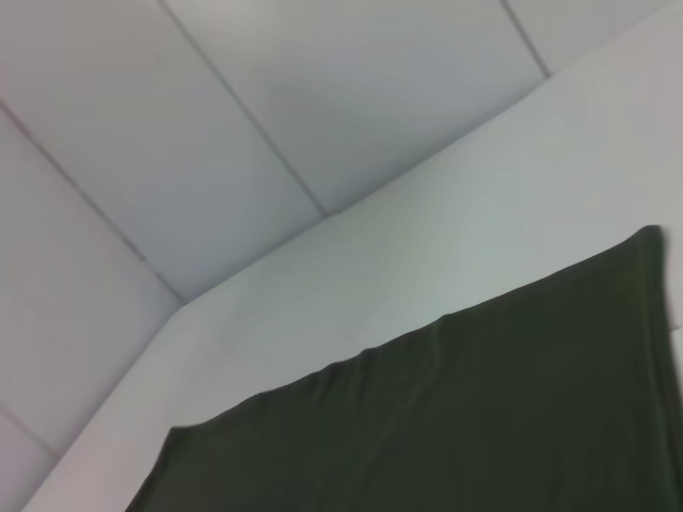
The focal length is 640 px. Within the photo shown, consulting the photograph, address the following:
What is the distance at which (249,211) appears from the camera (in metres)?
1.106

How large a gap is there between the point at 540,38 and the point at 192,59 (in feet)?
1.662

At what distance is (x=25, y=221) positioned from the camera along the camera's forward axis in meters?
1.079

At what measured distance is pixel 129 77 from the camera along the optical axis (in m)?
1.037

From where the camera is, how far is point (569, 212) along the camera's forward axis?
1.756 ft

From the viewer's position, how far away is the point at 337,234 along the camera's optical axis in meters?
0.954

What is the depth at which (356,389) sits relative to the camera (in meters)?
0.524

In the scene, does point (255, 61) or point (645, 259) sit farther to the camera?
point (255, 61)

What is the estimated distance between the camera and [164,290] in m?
1.239

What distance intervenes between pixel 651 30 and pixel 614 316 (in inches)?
20.07

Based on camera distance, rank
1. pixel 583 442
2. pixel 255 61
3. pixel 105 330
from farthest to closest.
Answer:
pixel 105 330, pixel 255 61, pixel 583 442

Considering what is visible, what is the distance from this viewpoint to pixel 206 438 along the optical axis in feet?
2.110

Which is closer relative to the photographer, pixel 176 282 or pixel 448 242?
pixel 448 242

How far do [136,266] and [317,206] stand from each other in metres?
0.389

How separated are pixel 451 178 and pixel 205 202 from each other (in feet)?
1.606

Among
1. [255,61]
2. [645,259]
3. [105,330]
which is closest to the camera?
[645,259]

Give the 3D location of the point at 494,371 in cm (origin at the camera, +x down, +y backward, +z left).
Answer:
(7.4, -42.2, -9.6)

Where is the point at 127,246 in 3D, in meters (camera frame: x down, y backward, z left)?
(-0.022, -1.216, 0.412)

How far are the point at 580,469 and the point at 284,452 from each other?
266mm

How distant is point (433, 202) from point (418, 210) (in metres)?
0.022

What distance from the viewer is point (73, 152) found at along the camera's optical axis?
3.759 feet

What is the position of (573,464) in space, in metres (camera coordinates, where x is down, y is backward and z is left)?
(0.100, -0.318, -0.110)
